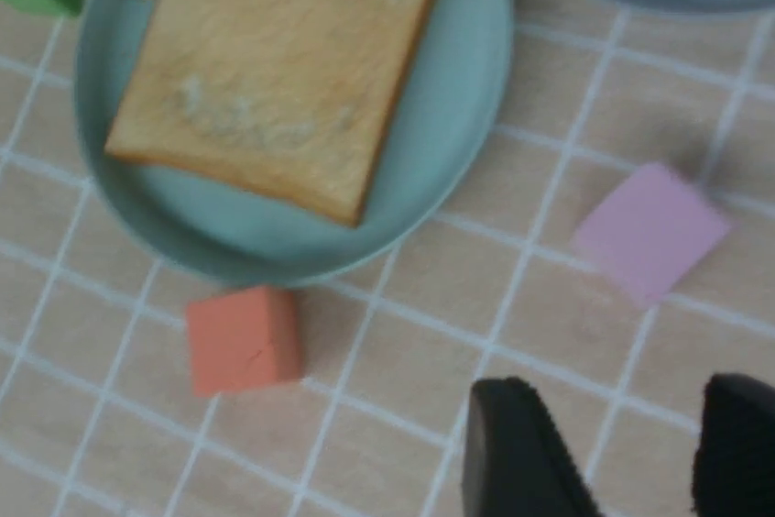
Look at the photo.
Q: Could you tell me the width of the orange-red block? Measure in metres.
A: 0.043
